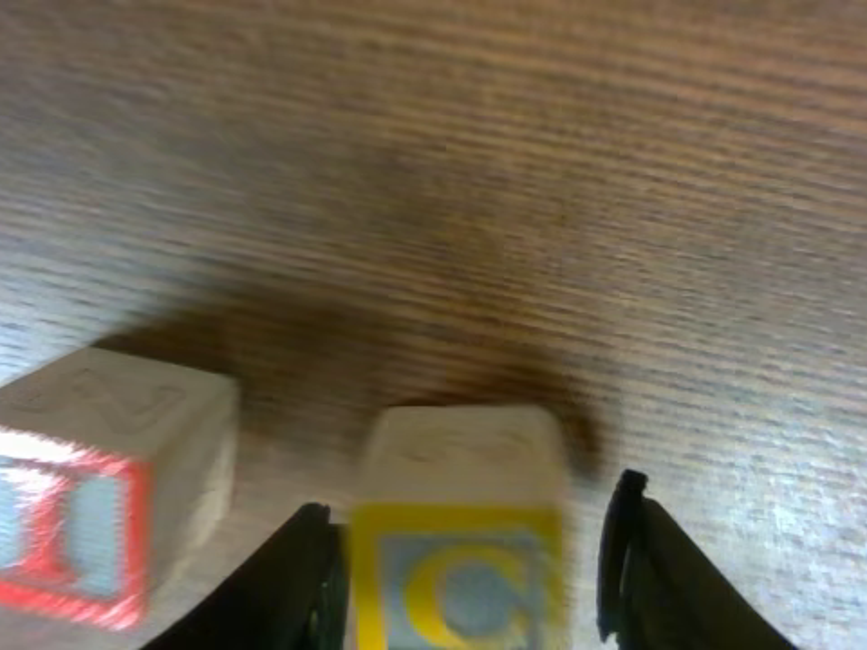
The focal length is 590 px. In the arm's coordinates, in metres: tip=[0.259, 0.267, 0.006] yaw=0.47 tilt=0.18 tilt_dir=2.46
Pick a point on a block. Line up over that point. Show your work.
Block: pixel (82, 459)
Where the gripper would land: (439, 538)
Gap right in the picture: about -0.047 m
Gap up in the picture: about 0.020 m
Picture right, in the arm's axes = (cos(yaw), sin(yaw)) = (cos(0.47), sin(0.47)) = (0.892, 0.453)
Picture up, in the arm's axes = (-sin(yaw), cos(yaw)) = (-0.453, 0.892)
Move = gap right * picture right + gap up * picture up = -0.047 * (0.892, 0.453) + 0.020 * (-0.453, 0.892) = (-0.051, -0.003) m
Target = tip + move = (0.259, 0.267) + (-0.051, -0.003) = (0.208, 0.264) m
Length of the move = sqrt((-0.051)^2 + (-0.003)^2) = 0.051 m
Already lined up (within 0.02 m)? 0.051 >= 0.02, so no
